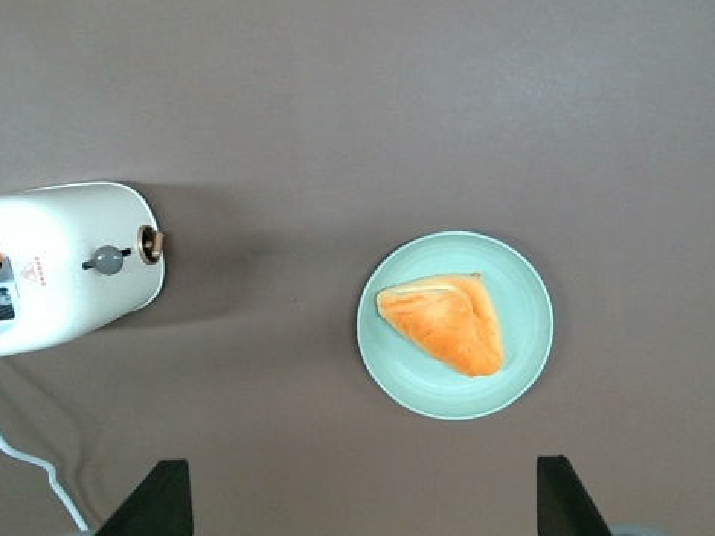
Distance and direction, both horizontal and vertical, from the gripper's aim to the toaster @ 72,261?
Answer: Left: 25.5cm and up: 0.6cm
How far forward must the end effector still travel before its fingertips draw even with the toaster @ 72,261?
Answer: 30.7cm
